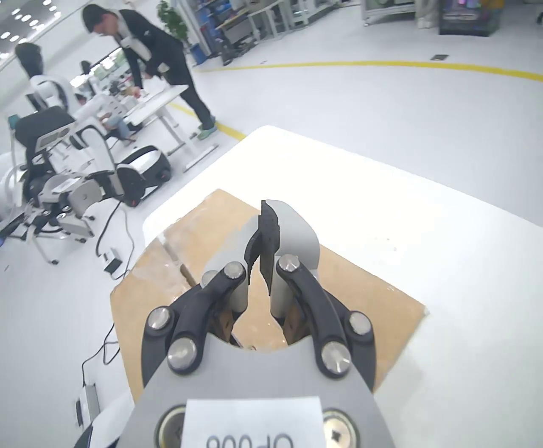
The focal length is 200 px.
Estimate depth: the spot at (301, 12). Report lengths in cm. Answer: 352.2 cm
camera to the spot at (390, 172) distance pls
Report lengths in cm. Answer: 42.0 cm
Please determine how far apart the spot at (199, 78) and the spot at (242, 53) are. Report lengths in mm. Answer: 1062 mm
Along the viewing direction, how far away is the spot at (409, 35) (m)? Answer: 2.092 m
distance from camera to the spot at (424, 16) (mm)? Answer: 1859 mm
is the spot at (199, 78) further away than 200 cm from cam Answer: yep
